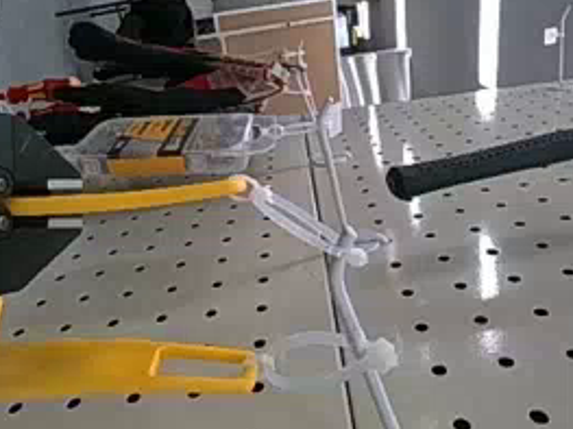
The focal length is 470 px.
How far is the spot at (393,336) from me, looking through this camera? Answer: Somewhere near 23.4 centimeters.
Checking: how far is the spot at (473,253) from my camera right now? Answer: The camera is 28.9 centimeters from the spot at (473,253).
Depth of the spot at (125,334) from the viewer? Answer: I'd say 26.1 centimeters.
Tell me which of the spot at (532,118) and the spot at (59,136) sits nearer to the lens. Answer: The spot at (59,136) is closer.
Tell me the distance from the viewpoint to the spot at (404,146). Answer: 48.7 centimeters.
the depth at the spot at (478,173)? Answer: Around 26.1 centimeters.
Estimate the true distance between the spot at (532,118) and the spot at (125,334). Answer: roughly 48.2 centimeters
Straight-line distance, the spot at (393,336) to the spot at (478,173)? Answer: 10.1 centimeters or so.
